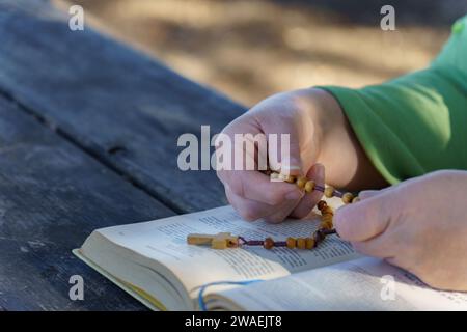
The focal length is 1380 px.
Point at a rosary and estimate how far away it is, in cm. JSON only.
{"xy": [291, 241], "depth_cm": 98.9}
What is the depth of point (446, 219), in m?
0.938
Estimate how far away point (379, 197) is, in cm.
94.3
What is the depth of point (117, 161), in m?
1.213
